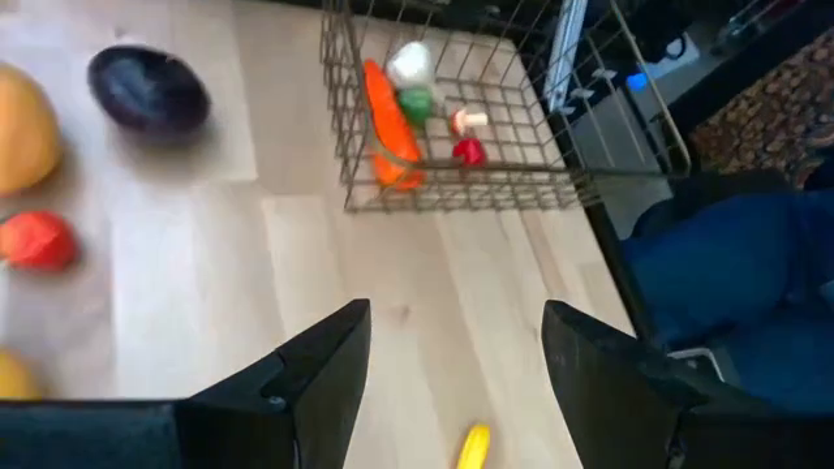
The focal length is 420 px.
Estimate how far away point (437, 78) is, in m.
0.45
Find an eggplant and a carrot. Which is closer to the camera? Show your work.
Eggplant: at (146, 85), depth ≈ 26.0 cm
Carrot: at (381, 97), depth ≈ 37.1 cm
Compare the depths: 26.0 < 37.1
Closer to the camera: eggplant
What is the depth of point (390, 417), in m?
0.29
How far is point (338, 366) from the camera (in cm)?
7.5
